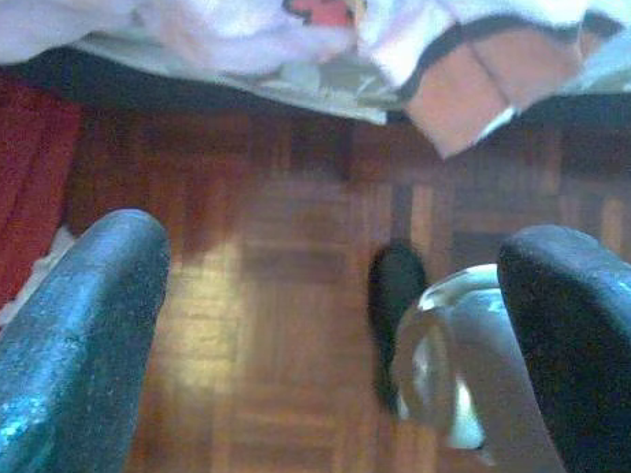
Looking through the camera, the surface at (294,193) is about 0.69 meters away.
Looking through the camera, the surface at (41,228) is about 0.64 meters away.
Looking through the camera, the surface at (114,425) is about 0.07 meters away.
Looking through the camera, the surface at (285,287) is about 0.70 meters away.
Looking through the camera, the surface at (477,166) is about 0.68 meters away.
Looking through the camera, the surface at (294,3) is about 0.27 meters away.
